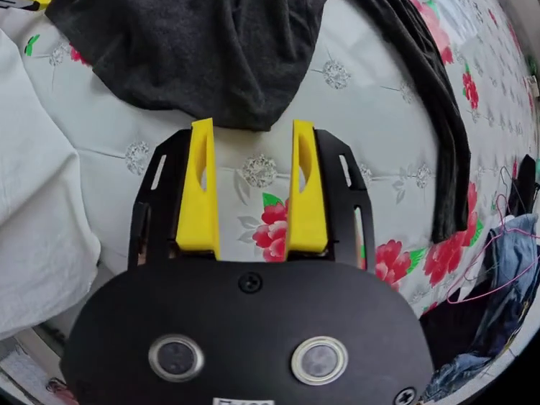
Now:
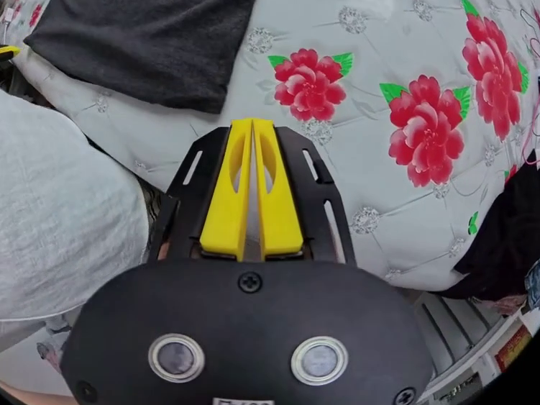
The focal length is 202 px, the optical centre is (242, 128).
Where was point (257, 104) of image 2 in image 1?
[233, 238]
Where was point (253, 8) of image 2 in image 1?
[269, 126]
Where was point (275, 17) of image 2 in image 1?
[288, 149]
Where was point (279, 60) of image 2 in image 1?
[272, 201]
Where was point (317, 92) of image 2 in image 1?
hidden
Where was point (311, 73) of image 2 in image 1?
hidden
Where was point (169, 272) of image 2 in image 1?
on the gripper
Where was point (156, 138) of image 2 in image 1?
[109, 224]
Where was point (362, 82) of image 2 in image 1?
hidden
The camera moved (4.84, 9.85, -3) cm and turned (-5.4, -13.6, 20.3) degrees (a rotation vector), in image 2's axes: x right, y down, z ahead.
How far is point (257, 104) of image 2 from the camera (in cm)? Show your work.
In image 1: (233, 238)
Lens distortion: too large to triangulate
Estimated depth ≈ 20.1 cm
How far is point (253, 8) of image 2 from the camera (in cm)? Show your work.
In image 1: (269, 126)
Lens distortion: too large to triangulate
Estimated depth ≈ 20.0 cm
